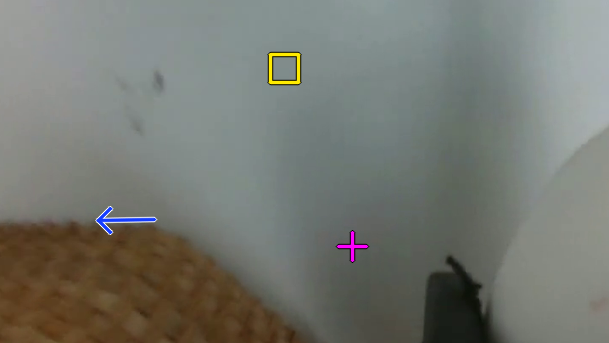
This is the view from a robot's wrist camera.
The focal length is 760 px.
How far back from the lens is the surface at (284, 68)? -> ~7.5 inches.
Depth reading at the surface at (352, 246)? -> ~7.7 inches.
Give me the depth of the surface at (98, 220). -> ~8.7 inches.
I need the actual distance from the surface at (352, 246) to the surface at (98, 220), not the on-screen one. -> ~2.9 inches.
